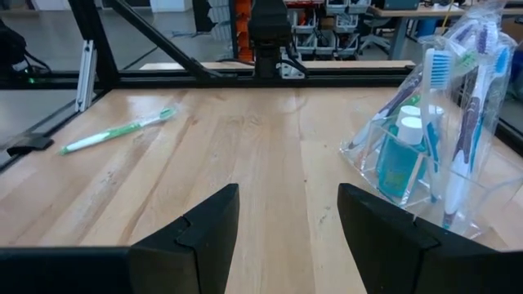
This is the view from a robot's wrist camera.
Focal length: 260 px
left or right of the gripper, the holder at <496, 184>?
right
The toothbrush at <113, 133>, left of the hand or right of it?
left
How far ahead of your fingertips is the holder at <496, 184>, counting only the way the gripper faces (millimeters)?
188
What's the remaining forward stroke to the toothbrush at <113, 133> (millimeters)?
320
